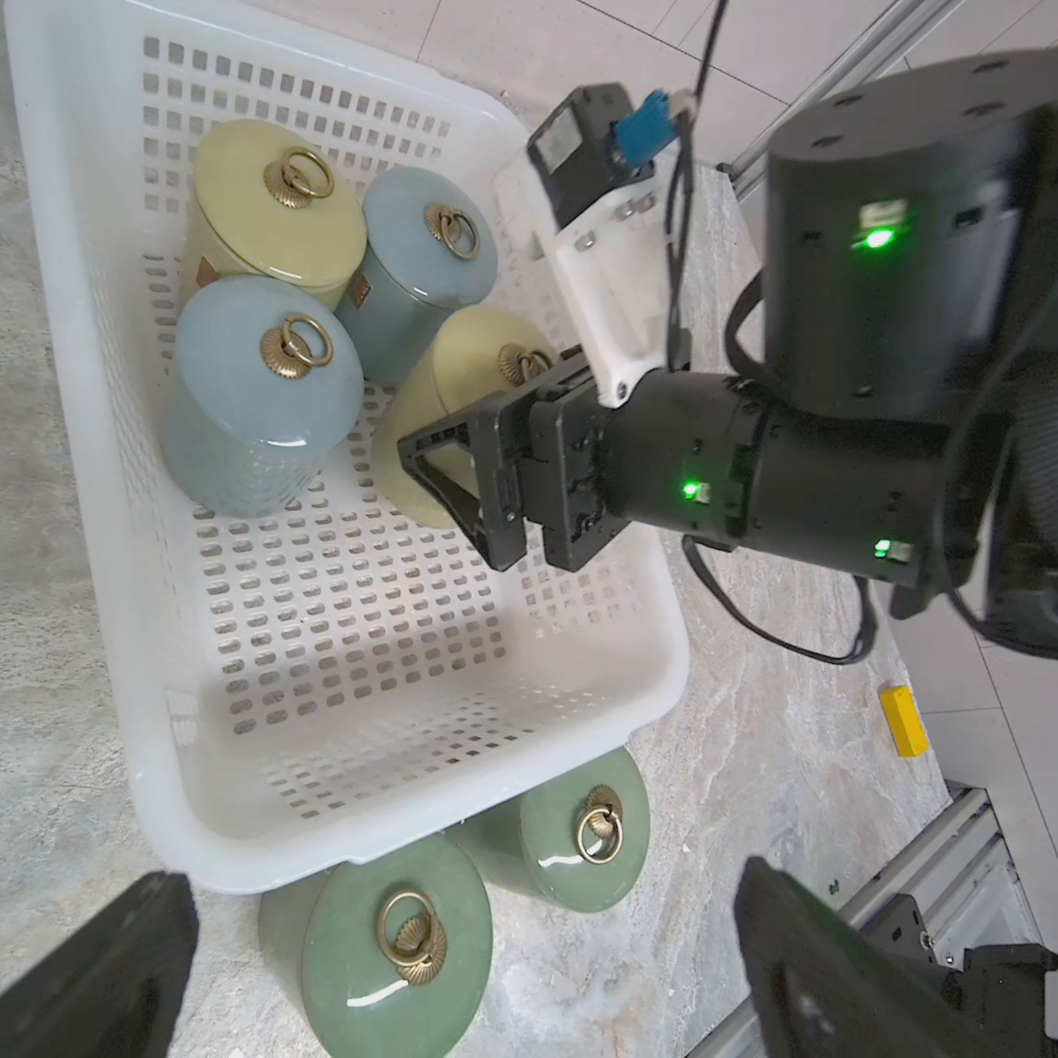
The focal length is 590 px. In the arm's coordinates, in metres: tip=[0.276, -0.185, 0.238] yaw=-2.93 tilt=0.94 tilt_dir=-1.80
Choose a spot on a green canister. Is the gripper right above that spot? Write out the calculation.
Green canister: pixel (560, 846)
Where the gripper would land: (280, 834)
Error right in the image: about 0.129 m
Error up in the image: about -0.010 m
Image right, in the arm's axes = (cos(yaw), sin(yaw)) = (cos(-2.93), sin(-2.93)) = (-0.978, -0.210)
Image up, in the arm's axes = (-sin(yaw), cos(yaw)) = (0.210, -0.978)
Move = error right * image right + error up * image up = 0.129 * (-0.978, -0.210) + (-0.010) * (0.210, -0.978) = (-0.128, -0.017) m
New position = tip + move = (0.276, -0.185) + (-0.128, -0.017) = (0.148, -0.202) m
Length of the move = sqrt((-0.128)^2 + (-0.017)^2) = 0.129 m
Lined up (within 0.02 m)? 0.129 >= 0.02, so no
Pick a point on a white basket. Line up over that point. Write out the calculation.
White basket: pixel (354, 685)
Where the gripper would land: (280, 834)
Error right in the image: about 0.056 m
Error up in the image: about 0.063 m
Image right, in the arm's axes = (cos(yaw), sin(yaw)) = (cos(-2.93), sin(-2.93)) = (-0.978, -0.210)
Image up, in the arm's axes = (-sin(yaw), cos(yaw)) = (0.210, -0.978)
Move = error right * image right + error up * image up = 0.056 * (-0.978, -0.210) + 0.063 * (0.210, -0.978) = (-0.042, -0.073) m
New position = tip + move = (0.276, -0.185) + (-0.042, -0.073) = (0.234, -0.258) m
Length of the move = sqrt((-0.042)^2 + (-0.073)^2) = 0.084 m
Already lined up (within 0.02 m)? 0.084 >= 0.02, so no
